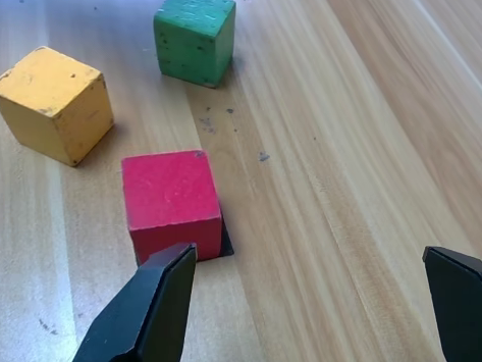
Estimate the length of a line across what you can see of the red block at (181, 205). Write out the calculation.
Actual size ≈ 3.9 cm
Endpoints: (127, 212), (218, 202)
Apparent size = sqrt((218 - 127)^2 + (212 - 202)^2) = 92 px
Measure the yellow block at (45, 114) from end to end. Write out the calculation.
Actual size ≈ 5.9 cm
Endpoints: (16, 137), (100, 72)
Apparent size = sqrt((100 - 16)^2 + (137 - 72)^2) = 106 px
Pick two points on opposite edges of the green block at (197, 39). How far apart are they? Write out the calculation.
Actual size ≈ 4.9 cm
Endpoints: (155, 37), (232, 41)
Apparent size = sqrt((232 - 155)^2 + (41 - 37)^2) = 77 px
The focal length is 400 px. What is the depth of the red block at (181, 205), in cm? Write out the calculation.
Depth = focal length * actual size / apparent size = 400 * 3.9 / 92 = 17.0 cm
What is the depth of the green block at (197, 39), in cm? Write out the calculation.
Depth = focal length * actual size / apparent size = 400 * 4.9 / 77 = 25.5 cm
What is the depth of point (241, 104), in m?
0.267
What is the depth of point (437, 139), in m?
0.276
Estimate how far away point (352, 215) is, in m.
0.235
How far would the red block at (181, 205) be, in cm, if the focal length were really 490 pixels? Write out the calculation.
Depth = focal length * actual size / apparent size = 490 * 3.9 / 92 = 20.8 cm
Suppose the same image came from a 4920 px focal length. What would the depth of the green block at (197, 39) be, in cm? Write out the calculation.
Depth = focal length * actual size / apparent size = 4920 * 4.9 / 77 = 313.1 cm
